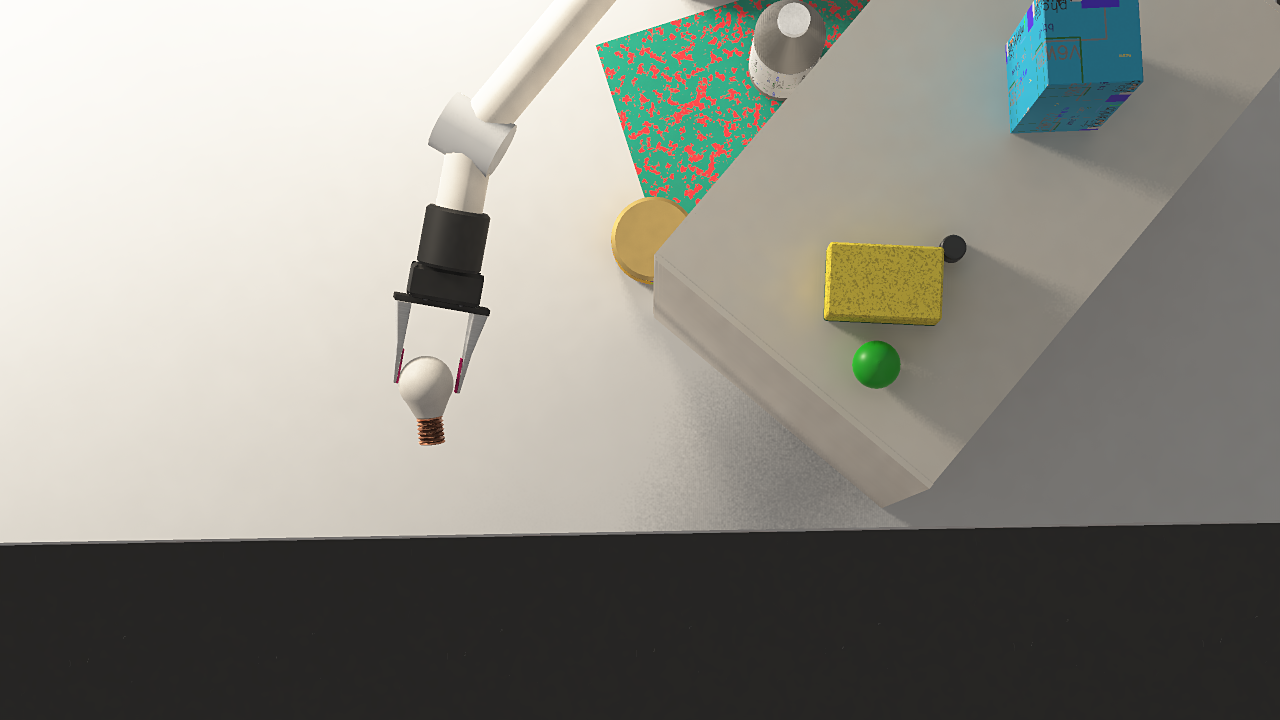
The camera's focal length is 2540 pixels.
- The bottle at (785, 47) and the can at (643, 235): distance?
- 0.25 metres or so.
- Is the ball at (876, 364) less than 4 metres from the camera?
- Yes
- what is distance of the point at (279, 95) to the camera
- Roughly 2.57 metres from the viewpoint.
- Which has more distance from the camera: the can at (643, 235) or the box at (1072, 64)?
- The can, I'd say.
